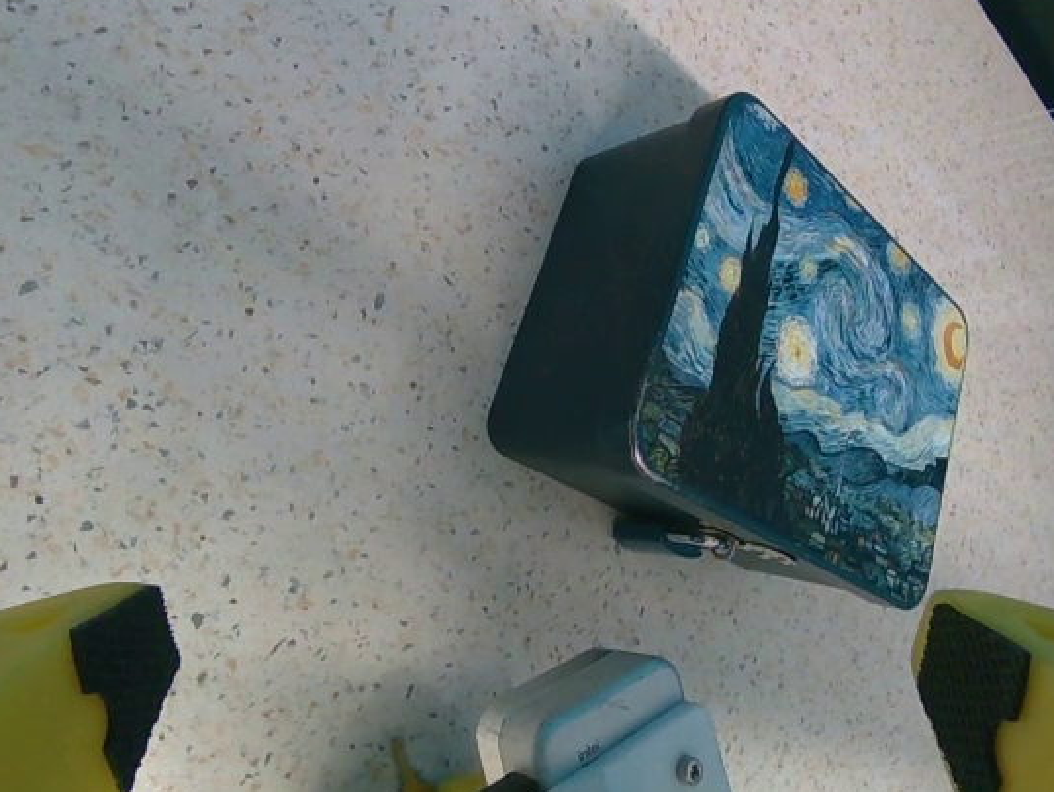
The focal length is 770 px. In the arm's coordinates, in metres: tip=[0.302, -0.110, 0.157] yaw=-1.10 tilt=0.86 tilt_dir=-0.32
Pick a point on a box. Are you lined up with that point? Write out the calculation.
Box: pixel (733, 365)
Where the gripper would land if it went straight down: (201, 507)
Offset right in the picture ≈ 0.131 m
Offset up in the picture ≈ 0.040 m
Picture right, in the arm's axes = (cos(yaw), sin(yaw)) = (cos(-1.10), sin(-1.10)) = (0.454, -0.891)
Picture up, in the arm's axes = (-sin(yaw), cos(yaw)) = (0.891, 0.454)
Move = offset right * picture right + offset up * picture up = 0.131 * (0.454, -0.891) + 0.040 * (0.891, 0.454) = (0.095, -0.099) m
Goal = tip + move = (0.302, -0.110) + (0.095, -0.099) = (0.397, -0.209) m
Distance to move = sqrt(0.095^2 + (-0.099)^2) = 0.137 m
Lined up (within 0.02 m)? 0.137 >= 0.02, so no
